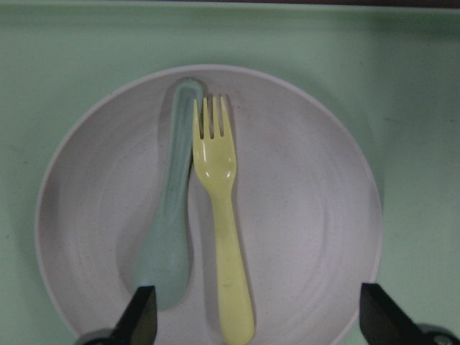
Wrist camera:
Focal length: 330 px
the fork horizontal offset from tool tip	Left: 2.2cm
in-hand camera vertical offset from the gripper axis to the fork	Up: 6.2cm
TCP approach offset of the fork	4.3cm
